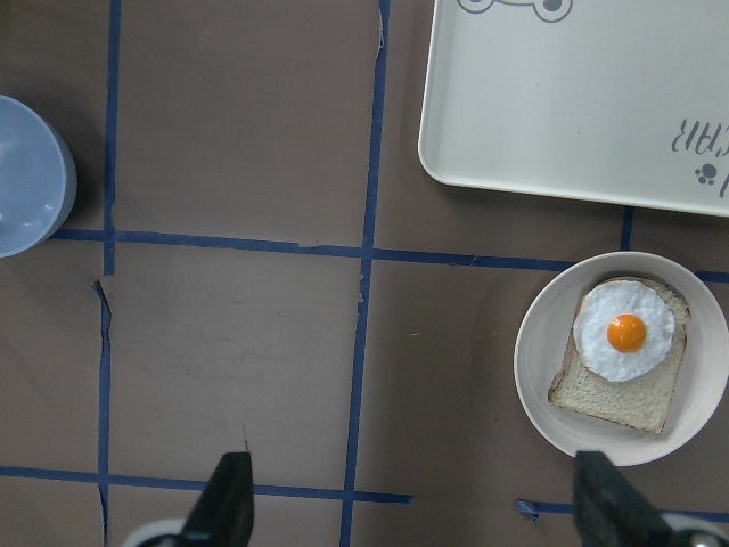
### Given point (147, 333) and point (630, 509), return the one farther from the camera.
Point (147, 333)

### need distance point (43, 119) to point (630, 509)
About 21.3 in

### Quick one: depth of point (466, 173)?
About 19.1 in

### Need depth of point (232, 446) from the camera.
About 20.1 in

